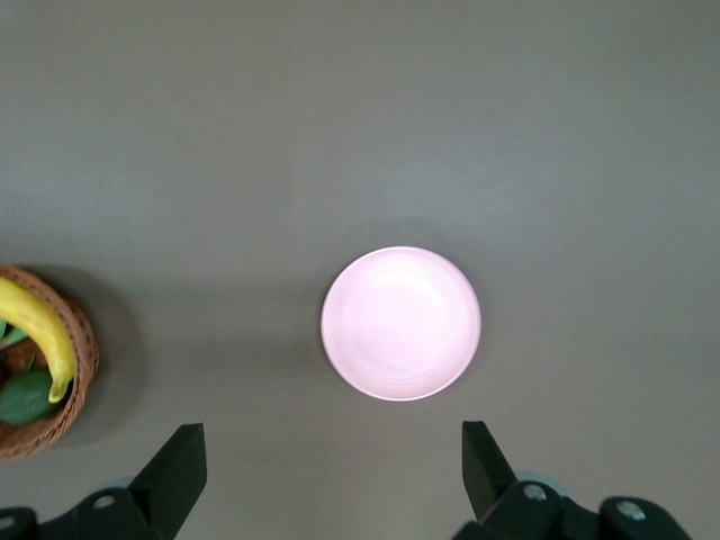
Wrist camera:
Q1. What's the sideways correction so the jaws line up with the pink plate seen at [401, 323]?
A1. right: 6.4 centimeters

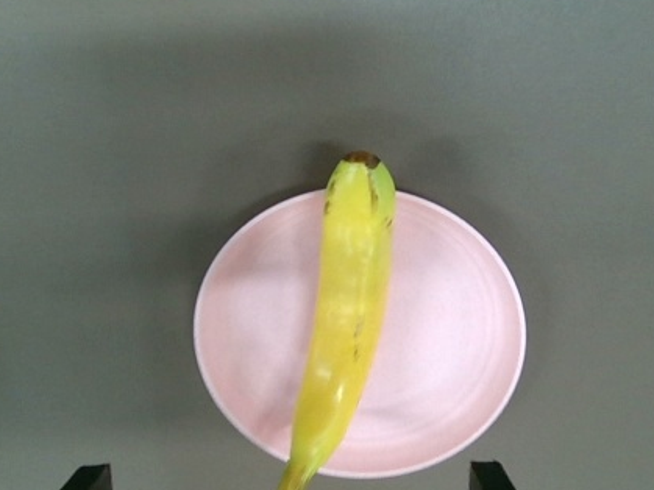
Q2. What's the sideways correction so the jaws line up with the banana?
A2. right: 2.1 centimeters

